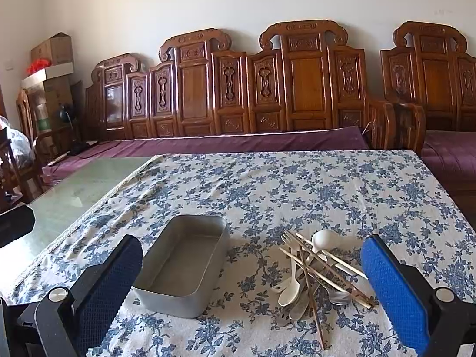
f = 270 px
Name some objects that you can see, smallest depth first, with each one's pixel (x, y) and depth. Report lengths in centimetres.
- metal spoon: [336, 297]; 34.5 cm
- metal spoon: [299, 309]; 34.9 cm
- metal spoon: [289, 295]; 37.1 cm
- gray metal rectangular container: [178, 275]; 43.8 cm
- white plastic spoon: [327, 240]; 44.2 cm
- carved wooden sofa: [305, 87]; 147.5 cm
- cardboard box: [41, 75]; 152.3 cm
- cardboard box: [46, 98]; 158.9 cm
- cardboard box: [58, 49]; 167.7 cm

